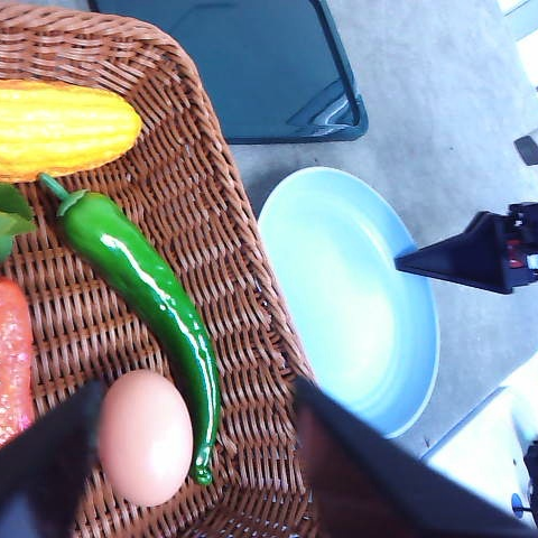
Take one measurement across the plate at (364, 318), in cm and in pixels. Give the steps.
True span ≈ 20.9 cm
Edges: (310, 168), (408, 427)
Span in pixels = √((408 − 310)² + (427 − 168)²) = 277 px
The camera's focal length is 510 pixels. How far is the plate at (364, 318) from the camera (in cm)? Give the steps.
Depth = focal length × true span / span in pixels = 510 × 20.9 / 277 = 38.5 cm
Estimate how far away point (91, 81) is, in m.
0.281
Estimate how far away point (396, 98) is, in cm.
55.5
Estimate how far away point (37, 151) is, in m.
0.232
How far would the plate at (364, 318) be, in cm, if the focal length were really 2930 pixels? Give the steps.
Depth = focal length × true span / span in pixels = 2930 × 20.9 / 277 = 221.1 cm
